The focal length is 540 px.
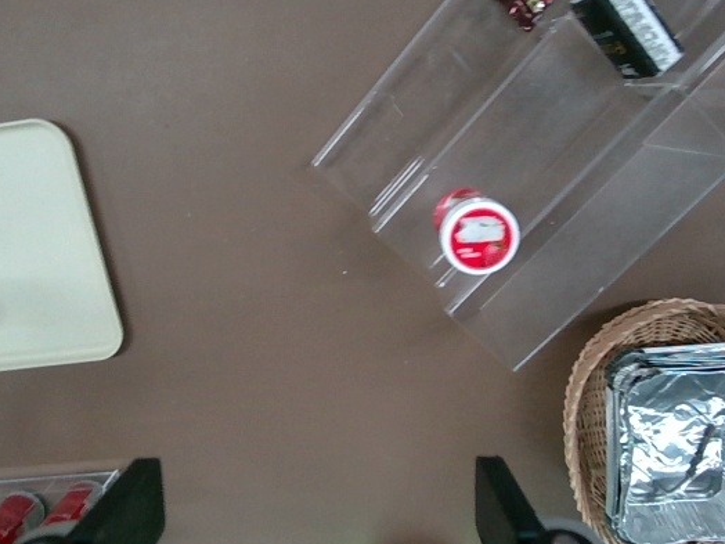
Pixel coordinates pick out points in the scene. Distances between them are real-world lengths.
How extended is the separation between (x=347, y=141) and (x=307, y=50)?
0.094 m

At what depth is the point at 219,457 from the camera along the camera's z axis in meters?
0.641

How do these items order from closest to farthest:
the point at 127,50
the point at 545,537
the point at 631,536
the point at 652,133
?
the point at 545,537
the point at 652,133
the point at 127,50
the point at 631,536

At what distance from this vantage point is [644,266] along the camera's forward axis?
560mm

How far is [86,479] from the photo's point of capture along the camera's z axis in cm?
65.4

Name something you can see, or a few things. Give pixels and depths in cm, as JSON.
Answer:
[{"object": "tray", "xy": [3, 236], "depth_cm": 57.0}]

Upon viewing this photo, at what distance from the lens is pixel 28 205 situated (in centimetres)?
56.0

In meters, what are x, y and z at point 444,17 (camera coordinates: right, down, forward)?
(0.077, -0.238, 0.500)

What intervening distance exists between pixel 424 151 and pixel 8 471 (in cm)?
64.1

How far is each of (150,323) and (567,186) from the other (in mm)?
458

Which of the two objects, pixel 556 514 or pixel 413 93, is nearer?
pixel 413 93

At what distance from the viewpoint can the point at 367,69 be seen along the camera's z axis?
515 millimetres

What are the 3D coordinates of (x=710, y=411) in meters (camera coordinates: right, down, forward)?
(0.358, 0.144, 0.548)

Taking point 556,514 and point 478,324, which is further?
point 556,514

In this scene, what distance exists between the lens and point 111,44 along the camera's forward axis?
51.5cm

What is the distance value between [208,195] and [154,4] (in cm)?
18.6

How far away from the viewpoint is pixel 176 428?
2.073ft

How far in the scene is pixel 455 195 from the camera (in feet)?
1.463
